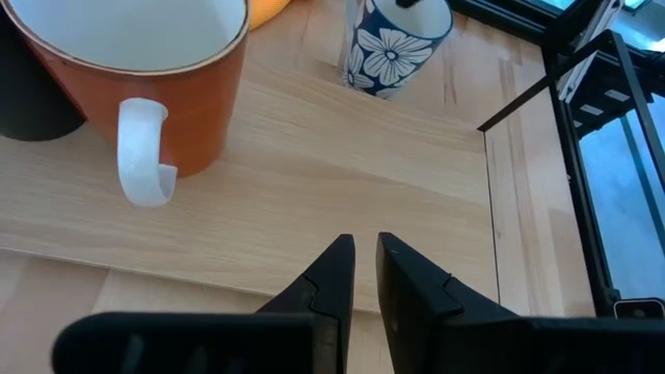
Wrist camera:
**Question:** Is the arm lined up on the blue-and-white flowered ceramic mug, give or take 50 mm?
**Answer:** nope

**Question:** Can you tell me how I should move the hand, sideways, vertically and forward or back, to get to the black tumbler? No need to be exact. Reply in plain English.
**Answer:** 187 mm to the left, 28 mm up and 104 mm forward to reach the black tumbler.

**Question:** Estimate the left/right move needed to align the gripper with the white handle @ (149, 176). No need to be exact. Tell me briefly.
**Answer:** 88 mm to the left, approximately.

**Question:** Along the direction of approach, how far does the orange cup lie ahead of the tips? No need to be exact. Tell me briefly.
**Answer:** 50 mm forward.

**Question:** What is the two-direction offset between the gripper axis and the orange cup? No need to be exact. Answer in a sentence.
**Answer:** Correction is 90 mm to the left and 60 mm up.

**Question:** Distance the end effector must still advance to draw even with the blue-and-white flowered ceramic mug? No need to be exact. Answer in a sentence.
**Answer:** I'd say 222 mm.

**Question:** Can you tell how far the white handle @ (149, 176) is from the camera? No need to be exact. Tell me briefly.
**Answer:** Depth: 139 mm.

